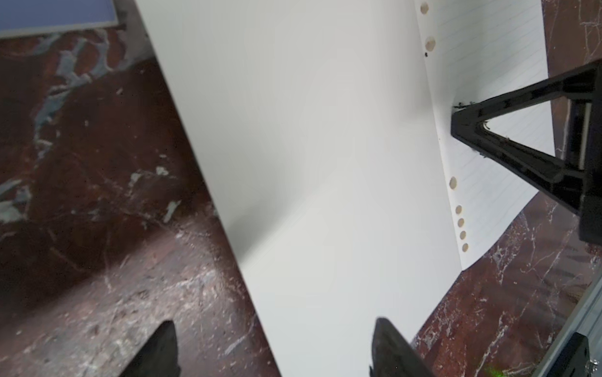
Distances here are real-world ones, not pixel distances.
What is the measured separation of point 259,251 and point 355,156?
2.64 inches

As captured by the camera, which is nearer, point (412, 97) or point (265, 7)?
point (265, 7)

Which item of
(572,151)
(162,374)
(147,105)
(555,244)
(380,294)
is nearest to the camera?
(162,374)

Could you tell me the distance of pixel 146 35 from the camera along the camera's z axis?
108 millimetres

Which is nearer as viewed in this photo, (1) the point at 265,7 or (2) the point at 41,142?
(2) the point at 41,142

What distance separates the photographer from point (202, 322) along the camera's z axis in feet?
0.465

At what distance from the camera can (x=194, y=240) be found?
133 millimetres

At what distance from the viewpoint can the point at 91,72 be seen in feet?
0.330

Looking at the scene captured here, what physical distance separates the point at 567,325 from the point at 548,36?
0.955 ft

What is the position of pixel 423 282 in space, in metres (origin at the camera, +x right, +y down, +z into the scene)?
(0.078, 0.055, 0.227)

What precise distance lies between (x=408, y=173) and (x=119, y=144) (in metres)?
0.157

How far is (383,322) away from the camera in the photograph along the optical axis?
0.319 ft

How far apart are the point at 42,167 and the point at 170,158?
1.59 inches

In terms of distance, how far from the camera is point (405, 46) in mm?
181

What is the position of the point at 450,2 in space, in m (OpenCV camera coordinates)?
(0.092, -0.108, 0.198)

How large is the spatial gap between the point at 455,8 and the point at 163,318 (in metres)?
0.226

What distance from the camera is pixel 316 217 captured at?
16.5 cm

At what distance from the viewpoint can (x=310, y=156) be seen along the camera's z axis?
155 millimetres

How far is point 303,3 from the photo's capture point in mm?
139

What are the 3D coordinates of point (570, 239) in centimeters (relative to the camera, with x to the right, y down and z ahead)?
(27.7, 4.6, 37.2)

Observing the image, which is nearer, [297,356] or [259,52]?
[259,52]

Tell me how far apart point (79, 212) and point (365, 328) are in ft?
0.521

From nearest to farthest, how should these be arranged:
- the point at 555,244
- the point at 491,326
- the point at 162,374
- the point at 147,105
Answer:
the point at 162,374 → the point at 147,105 → the point at 491,326 → the point at 555,244
